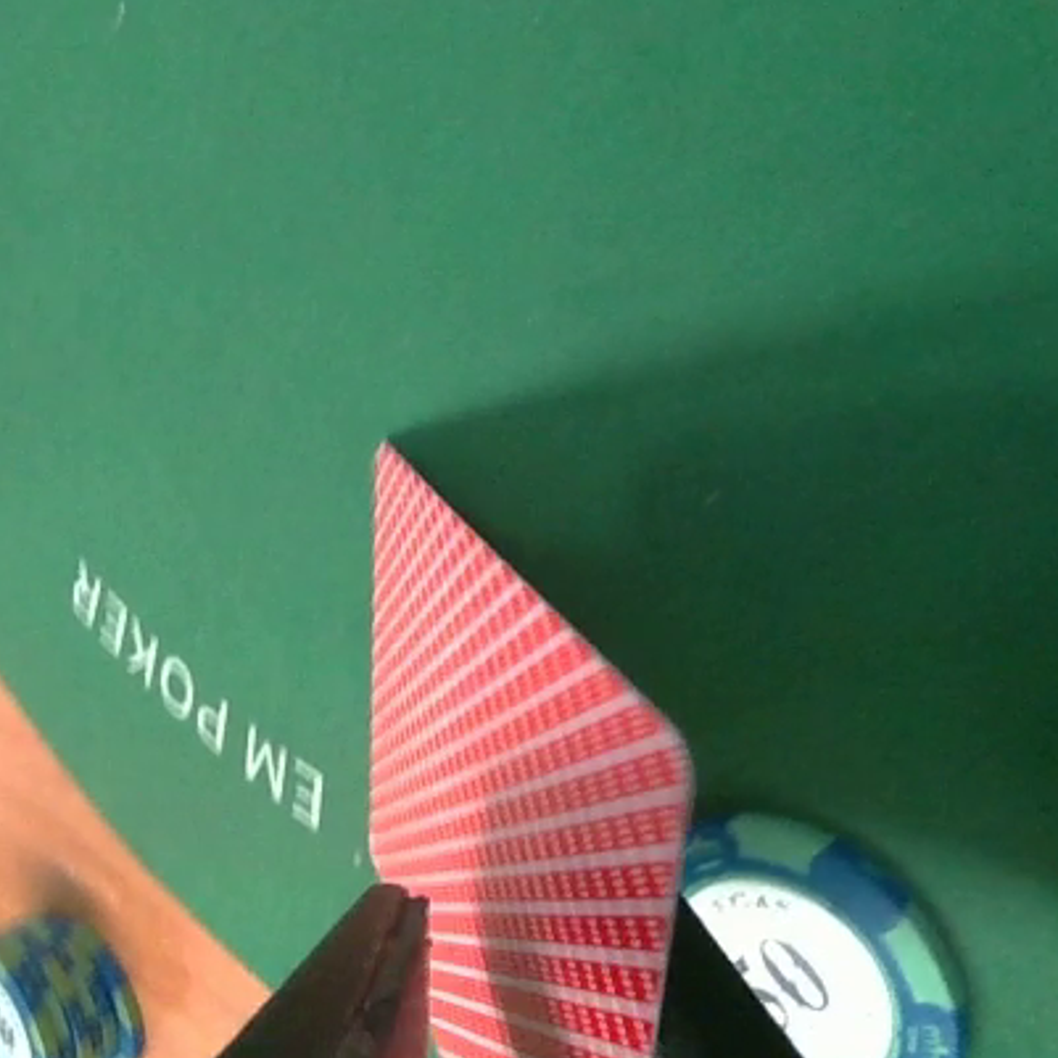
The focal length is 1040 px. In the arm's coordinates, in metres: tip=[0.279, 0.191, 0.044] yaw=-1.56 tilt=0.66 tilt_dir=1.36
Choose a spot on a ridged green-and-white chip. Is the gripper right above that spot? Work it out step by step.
Ridged green-and-white chip: at (821, 961)
Spot straight below the gripper: (529, 945)
Error right in the image ≈ 0.017 m
Error up in the image ≈ -0.010 m
Image right, in the arm's axes = (cos(yaw), sin(yaw)) = (cos(-1.56), sin(-1.56)) = (0.011, -1.000)
Image up, in the arm's axes = (-sin(yaw), cos(yaw)) = (1.000, 0.011)
Move = error right · image right + error up · image up = 0.017 · (0.011, -1.000) + (-0.010) · (1.000, 0.011) = (-0.010, -0.017) m
New position = tip + move = (0.279, 0.191) + (-0.010, -0.017) = (0.269, 0.174) m
Length of the move = √((-0.010)² + (-0.017)²) = 0.01972 m
Lined up (within 0.02 m)? 0.01972 < 0.02, so yes
